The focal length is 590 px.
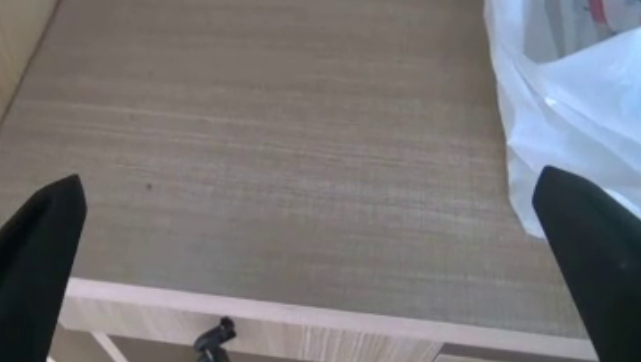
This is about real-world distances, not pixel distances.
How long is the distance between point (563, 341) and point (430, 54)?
212 mm

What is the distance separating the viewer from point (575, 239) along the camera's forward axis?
0.371 ft

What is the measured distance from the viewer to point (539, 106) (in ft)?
1.064

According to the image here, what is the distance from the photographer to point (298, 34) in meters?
0.435

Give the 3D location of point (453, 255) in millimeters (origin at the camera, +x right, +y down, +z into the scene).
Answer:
(74, 43, 338)

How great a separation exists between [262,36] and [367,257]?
0.627ft

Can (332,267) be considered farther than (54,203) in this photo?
Yes

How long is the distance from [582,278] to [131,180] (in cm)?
29.4

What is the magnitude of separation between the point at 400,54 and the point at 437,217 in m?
0.135

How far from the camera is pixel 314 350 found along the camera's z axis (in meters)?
0.407

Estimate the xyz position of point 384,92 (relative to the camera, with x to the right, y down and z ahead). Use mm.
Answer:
(42, -59, 407)

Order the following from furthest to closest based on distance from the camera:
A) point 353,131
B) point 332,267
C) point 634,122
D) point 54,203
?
point 353,131, point 332,267, point 634,122, point 54,203

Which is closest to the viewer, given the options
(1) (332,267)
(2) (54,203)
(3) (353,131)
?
(2) (54,203)

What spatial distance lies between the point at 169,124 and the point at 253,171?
68 millimetres

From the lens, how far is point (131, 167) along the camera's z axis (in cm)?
35.8

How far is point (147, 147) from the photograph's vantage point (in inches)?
14.47

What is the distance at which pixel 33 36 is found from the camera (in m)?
0.404

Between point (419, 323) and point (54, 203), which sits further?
point (419, 323)

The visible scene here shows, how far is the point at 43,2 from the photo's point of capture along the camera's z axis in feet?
1.362

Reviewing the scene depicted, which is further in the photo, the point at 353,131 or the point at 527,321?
the point at 353,131

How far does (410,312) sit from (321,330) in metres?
0.073

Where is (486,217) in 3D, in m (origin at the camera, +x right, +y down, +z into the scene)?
(0.096, 0.022, 0.355)

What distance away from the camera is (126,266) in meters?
0.320
